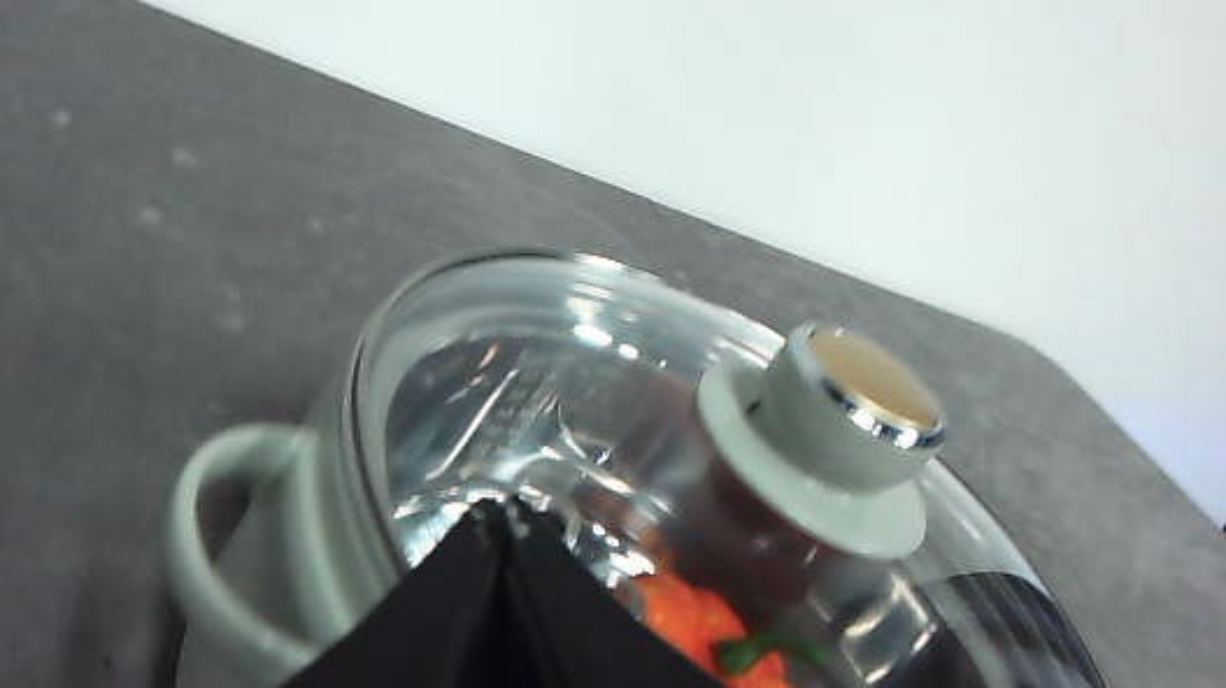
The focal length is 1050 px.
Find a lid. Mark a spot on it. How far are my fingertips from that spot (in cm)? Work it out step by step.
Where the fingertips would meet: pixel (507, 571), depth ≈ 12.3 cm
Lid: pixel (743, 477), depth ≈ 26.4 cm
Forward = object depth − fingertip depth = 26.4 − 12.3 = 14.1 cm
Right of the fingertips ≈ 6.0 cm
Down from the fingertips ≈ 1.0 cm
Distance = √(forward² + right² + down²) = √(14.1² + 6.0² + 1.0²) = 15.4 cm
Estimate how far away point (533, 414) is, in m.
0.364
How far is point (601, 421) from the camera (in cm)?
37.6
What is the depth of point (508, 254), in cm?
35.4
